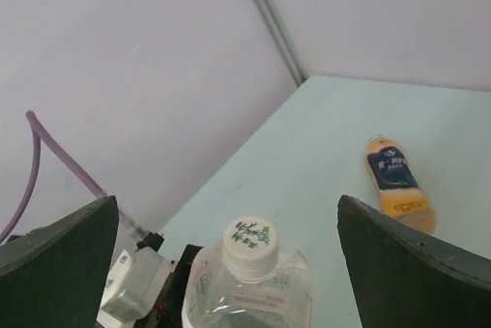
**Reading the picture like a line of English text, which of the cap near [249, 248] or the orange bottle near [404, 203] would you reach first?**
the cap

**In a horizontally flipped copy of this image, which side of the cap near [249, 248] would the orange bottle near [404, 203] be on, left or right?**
left

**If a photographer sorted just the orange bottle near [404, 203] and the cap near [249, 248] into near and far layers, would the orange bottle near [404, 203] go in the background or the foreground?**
the background

